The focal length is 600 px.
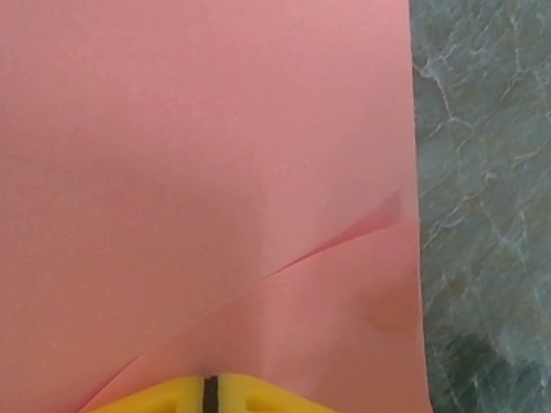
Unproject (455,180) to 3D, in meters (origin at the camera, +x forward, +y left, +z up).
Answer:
(0.124, -0.036, 0.005)

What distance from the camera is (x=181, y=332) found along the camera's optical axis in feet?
0.289

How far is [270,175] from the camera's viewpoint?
9.2cm

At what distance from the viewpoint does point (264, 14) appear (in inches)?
3.31

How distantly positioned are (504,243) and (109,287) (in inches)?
3.87

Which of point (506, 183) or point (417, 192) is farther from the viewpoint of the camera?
point (506, 183)

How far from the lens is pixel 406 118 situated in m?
0.109

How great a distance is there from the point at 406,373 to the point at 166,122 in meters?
0.080

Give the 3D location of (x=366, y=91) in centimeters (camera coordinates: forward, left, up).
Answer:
(10.1, -1.5, 1.9)

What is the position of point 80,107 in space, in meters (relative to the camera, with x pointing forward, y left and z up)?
(0.070, 0.024, 0.012)

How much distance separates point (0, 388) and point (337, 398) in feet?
0.212

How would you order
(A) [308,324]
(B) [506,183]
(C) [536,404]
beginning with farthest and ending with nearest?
(C) [536,404], (B) [506,183], (A) [308,324]

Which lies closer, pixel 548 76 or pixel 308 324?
pixel 308 324

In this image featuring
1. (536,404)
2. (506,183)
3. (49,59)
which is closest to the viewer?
(49,59)

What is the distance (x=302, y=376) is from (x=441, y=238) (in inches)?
1.64

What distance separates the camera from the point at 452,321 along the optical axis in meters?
0.137

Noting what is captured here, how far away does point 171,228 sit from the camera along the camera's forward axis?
0.083 meters

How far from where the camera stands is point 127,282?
8.0 cm

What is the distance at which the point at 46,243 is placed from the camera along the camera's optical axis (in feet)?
0.234

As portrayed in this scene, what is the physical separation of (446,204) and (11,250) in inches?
3.40

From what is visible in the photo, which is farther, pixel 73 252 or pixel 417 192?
pixel 417 192

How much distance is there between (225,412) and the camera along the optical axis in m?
0.077
